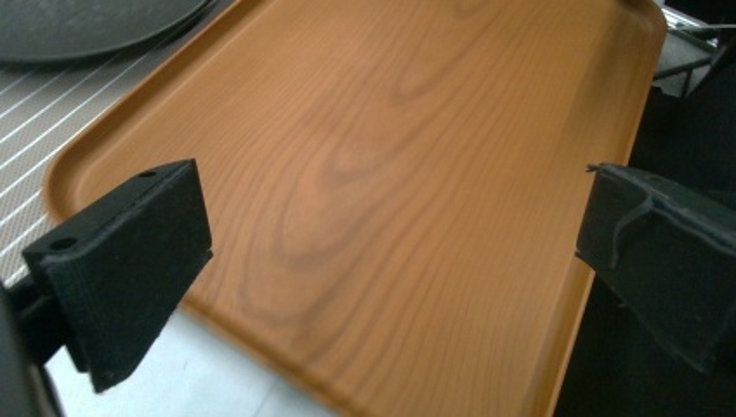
Operator: Find the tray. Give the pixel, then the depth in cm. Write "can't see it" for anything that's not in the picture.
Robot: [391, 174], 22 centimeters
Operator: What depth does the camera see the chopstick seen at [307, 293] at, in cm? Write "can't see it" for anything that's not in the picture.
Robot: can't see it
Operator: Work out how far the spot at pixel [289, 268] is from the camera's viewpoint. (Unit: cm)
Robot: Somewhere near 19 centimeters.
